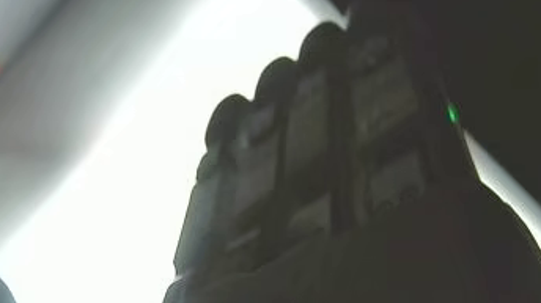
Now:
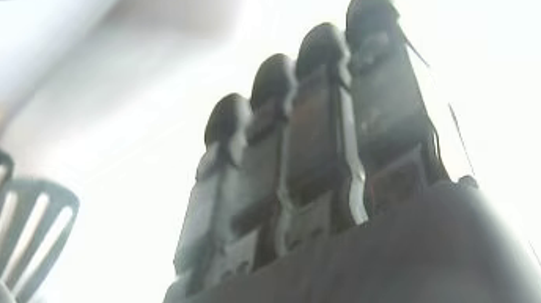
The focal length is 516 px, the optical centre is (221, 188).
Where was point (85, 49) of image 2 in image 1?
out of view
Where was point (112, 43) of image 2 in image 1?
out of view
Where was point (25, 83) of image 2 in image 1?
out of view
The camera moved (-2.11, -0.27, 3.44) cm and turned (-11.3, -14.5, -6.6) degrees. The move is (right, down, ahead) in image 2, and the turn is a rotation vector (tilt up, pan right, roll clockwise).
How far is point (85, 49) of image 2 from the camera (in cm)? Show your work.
Same point in image 1: out of view, so can't triangulate
Estimated depth ≈ 42.5 cm
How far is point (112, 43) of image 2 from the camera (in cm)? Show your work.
Same point in image 1: out of view, so can't triangulate
Estimated depth ≈ 41.9 cm
